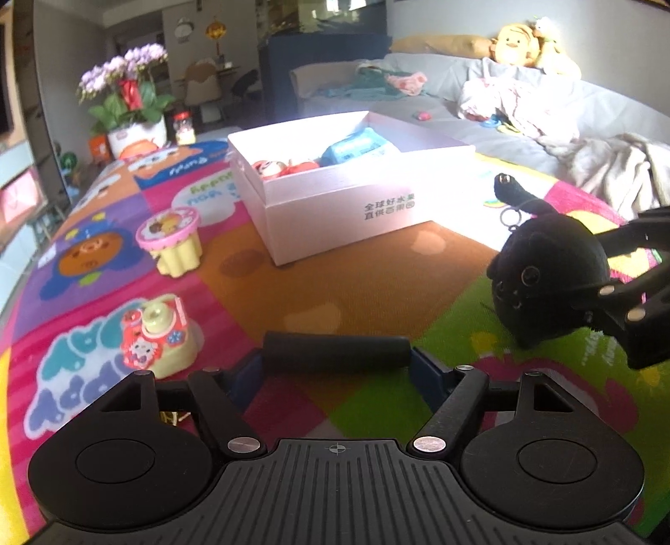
Q1. Estimate how far from the lens the surface at x=350, y=148 is. Answer in m. Roughly is fine. Leave out the unit.
A1. 0.28

Q2. Is a colourful mat in the frame? (yes/no)
A2. Yes

Q3. Find a pink-lidded yellow cup toy. Give the pixel, then the depth in m.
A3. x=173, y=239, 0.20 metres

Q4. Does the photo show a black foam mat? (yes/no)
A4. No

Q5. the depth at the surface at x=549, y=309, in m? Roughly is fine. Leave out the unit.
A5. 0.13

